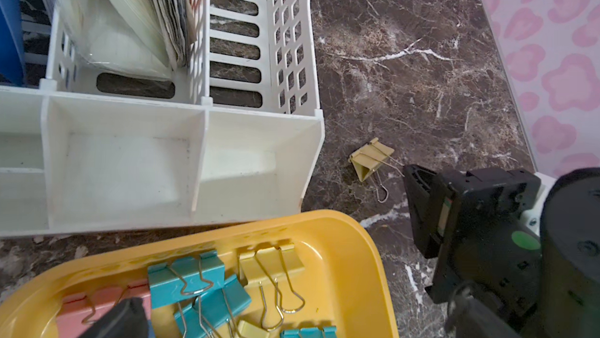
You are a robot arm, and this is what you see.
Q: How far the fingers are from the cream slotted plastic file organiser near x=127, y=164? [cm]
A: 17.9 cm
Q: How far do the arm's fingertips sit from the shallow yellow-orange plastic storage box near x=376, y=274? [cm]
A: 17.4 cm
